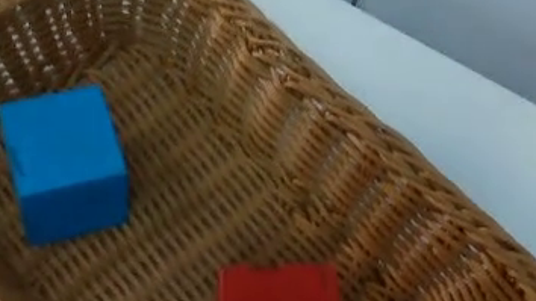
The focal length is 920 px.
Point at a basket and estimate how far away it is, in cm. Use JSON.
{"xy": [259, 167], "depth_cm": 46.6}
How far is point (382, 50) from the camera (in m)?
0.517
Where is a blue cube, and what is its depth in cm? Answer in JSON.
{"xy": [68, 170], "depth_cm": 40.4}
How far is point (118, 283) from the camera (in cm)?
43.5
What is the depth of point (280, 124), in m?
0.447
